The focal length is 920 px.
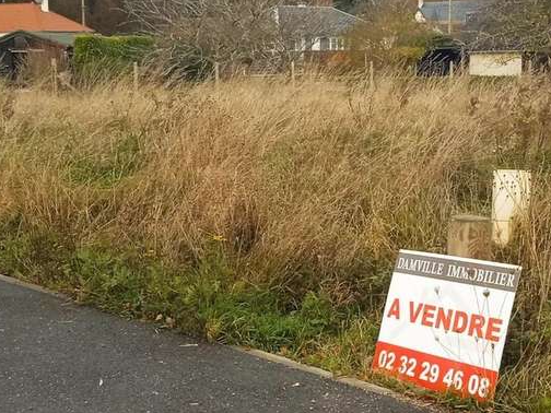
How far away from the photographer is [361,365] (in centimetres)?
479

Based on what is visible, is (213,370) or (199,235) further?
(199,235)

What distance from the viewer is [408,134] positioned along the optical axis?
25.1 feet

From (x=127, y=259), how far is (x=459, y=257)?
97.7 inches

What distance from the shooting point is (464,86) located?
10.2 meters

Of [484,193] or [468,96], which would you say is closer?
[484,193]

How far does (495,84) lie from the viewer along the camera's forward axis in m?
10.1

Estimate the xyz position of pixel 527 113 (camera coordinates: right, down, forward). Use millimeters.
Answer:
(2041, -757, 7318)

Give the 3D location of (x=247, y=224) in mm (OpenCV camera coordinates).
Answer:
(-183, 120, 6181)

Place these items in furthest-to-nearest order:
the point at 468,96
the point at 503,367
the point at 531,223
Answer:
the point at 468,96, the point at 531,223, the point at 503,367

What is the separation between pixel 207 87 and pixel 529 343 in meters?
6.78

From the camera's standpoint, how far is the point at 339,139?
800 cm

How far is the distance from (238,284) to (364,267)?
785mm

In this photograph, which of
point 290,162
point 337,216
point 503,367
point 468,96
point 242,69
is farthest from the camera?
point 242,69

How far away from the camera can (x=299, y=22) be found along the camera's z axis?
86.0ft

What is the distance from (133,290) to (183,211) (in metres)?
0.77

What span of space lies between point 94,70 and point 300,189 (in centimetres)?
747

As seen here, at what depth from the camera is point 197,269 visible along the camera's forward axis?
6025mm

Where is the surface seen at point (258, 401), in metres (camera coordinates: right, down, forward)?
(-0.08, 0.93, 4.42)

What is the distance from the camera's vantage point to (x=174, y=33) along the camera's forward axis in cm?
2154

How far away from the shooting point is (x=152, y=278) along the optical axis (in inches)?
234

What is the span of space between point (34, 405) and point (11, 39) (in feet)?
165

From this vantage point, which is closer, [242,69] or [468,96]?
[468,96]
